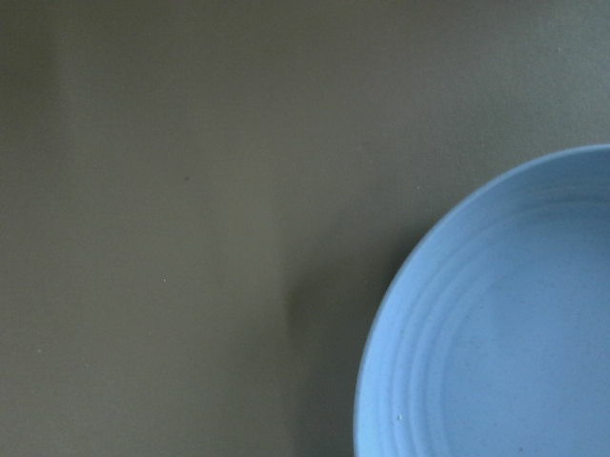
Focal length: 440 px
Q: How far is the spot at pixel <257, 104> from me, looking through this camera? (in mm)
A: Close to 203 mm.
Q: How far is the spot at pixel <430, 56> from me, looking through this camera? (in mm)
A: Close to 208 mm.
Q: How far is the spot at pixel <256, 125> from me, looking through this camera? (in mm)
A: Close to 203 mm.
